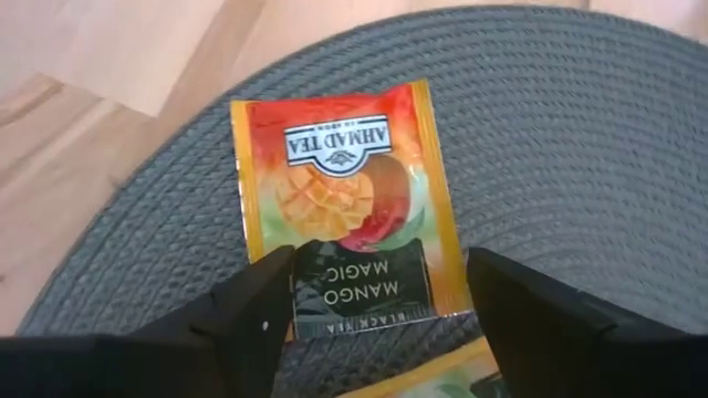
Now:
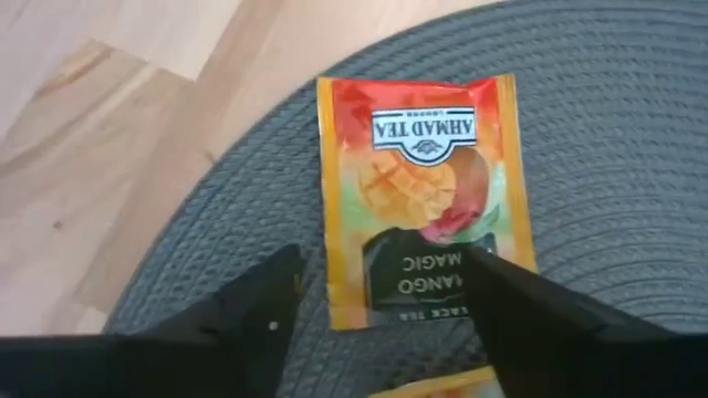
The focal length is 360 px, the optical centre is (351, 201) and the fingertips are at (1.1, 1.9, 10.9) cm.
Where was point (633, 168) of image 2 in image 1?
[537, 167]
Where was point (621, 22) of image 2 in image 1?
[517, 31]
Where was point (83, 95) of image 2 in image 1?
[31, 133]
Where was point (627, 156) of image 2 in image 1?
[531, 155]
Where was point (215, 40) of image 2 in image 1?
[179, 69]
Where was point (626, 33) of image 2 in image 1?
[524, 42]
